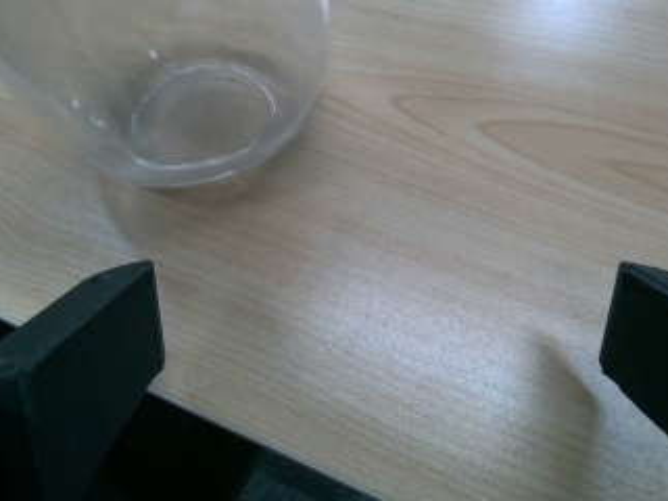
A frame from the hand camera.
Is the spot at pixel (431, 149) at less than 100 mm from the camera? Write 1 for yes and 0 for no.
0

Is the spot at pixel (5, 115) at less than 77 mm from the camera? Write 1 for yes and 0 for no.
0

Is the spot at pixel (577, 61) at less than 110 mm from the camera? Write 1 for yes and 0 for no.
0

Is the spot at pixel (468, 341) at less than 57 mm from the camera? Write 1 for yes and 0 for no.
0

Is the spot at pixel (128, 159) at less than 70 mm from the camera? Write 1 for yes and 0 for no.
0

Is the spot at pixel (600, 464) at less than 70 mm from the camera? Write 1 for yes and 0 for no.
0

